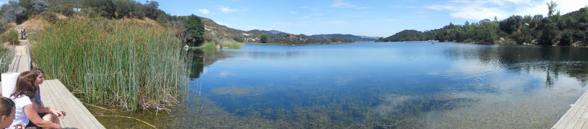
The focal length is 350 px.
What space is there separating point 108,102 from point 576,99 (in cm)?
1150

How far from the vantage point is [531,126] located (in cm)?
639

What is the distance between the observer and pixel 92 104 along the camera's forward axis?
22.9ft

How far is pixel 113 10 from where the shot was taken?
4184cm

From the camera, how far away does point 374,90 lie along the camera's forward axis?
10956 millimetres

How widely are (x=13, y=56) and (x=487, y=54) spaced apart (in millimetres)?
32781

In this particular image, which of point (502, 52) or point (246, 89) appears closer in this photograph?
point (246, 89)

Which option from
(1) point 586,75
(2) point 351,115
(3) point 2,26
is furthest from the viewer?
(3) point 2,26

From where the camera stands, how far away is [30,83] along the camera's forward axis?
3.39 meters

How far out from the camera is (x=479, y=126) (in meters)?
6.44

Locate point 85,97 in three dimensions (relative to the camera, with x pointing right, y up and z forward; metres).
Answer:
(-4.29, -0.67, 7.14)

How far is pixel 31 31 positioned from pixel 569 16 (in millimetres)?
87433

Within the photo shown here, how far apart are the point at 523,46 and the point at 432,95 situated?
55.8 metres

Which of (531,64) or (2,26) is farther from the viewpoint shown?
(2,26)

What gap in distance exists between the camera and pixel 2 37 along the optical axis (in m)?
21.9

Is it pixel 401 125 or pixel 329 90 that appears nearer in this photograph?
pixel 401 125

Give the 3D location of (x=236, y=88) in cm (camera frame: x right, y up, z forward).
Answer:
(-184, -77, 1117)

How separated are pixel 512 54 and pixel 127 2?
44936 millimetres

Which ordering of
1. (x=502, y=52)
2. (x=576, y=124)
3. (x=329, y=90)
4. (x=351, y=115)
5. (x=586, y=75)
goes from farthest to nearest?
(x=502, y=52) > (x=586, y=75) > (x=329, y=90) > (x=351, y=115) > (x=576, y=124)

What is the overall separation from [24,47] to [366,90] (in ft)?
66.4

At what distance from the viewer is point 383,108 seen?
810 cm

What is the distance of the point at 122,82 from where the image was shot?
668cm

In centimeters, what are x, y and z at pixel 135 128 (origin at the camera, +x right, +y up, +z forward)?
(-267, -108, 582)
